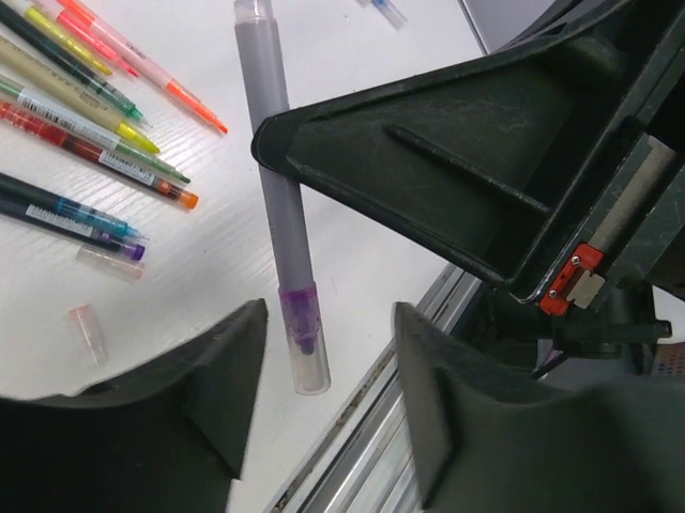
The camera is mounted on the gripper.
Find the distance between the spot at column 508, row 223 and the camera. 0.121 m
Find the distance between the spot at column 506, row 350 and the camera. 0.445 m
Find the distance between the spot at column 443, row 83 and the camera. 0.109 m
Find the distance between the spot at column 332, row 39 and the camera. 0.354 m
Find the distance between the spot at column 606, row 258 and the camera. 0.108 m
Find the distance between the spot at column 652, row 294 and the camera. 0.315 m
